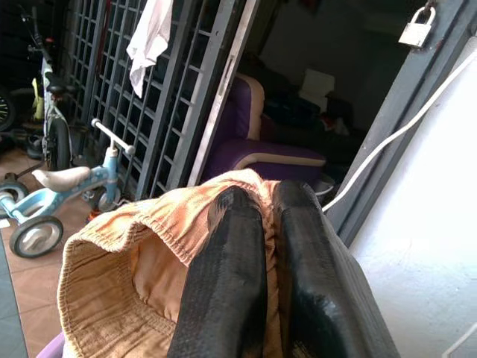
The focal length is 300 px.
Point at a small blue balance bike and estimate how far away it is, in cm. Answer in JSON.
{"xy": [39, 233], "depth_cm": 111.6}
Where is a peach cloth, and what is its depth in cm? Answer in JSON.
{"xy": [127, 262], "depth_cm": 12.6}
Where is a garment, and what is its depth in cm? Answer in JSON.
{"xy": [150, 40], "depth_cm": 112.0}
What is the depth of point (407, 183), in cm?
72.6
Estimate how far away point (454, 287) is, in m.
0.67
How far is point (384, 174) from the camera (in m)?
0.72
